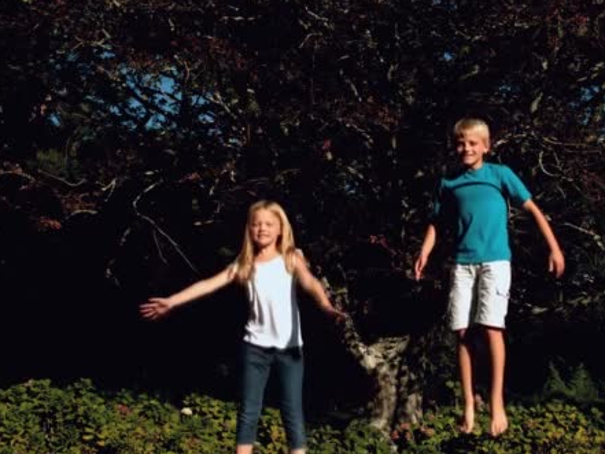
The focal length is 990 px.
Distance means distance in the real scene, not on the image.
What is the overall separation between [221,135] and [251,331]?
568 cm

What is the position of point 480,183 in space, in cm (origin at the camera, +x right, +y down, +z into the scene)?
(102, -25, 566)

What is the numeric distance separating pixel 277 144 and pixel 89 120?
8.66ft

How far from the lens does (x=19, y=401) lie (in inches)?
342

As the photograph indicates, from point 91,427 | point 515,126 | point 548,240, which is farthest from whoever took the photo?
point 515,126

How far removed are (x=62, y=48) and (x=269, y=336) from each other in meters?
6.20

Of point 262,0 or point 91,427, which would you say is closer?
point 91,427

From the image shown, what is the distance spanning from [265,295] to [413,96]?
18.5 ft

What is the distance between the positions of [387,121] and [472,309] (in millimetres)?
4134

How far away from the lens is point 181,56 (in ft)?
32.4

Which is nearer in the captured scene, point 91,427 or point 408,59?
point 91,427

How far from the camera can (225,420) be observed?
9.12m

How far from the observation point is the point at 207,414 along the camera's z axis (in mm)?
9215

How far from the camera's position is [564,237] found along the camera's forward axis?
1176 centimetres

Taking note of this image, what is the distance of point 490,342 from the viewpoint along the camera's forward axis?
19.2ft

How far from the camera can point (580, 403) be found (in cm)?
1041

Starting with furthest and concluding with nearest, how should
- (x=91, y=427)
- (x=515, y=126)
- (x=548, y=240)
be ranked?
(x=515, y=126) > (x=91, y=427) > (x=548, y=240)

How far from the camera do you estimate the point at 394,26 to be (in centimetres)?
1016

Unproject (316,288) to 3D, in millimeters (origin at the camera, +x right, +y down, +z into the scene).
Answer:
(76, 344, 5527)

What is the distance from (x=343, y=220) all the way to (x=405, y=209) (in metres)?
0.70

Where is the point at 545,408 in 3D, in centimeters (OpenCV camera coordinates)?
(230, 172, 938)

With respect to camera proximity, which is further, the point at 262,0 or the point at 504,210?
the point at 262,0

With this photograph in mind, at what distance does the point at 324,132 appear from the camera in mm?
10412
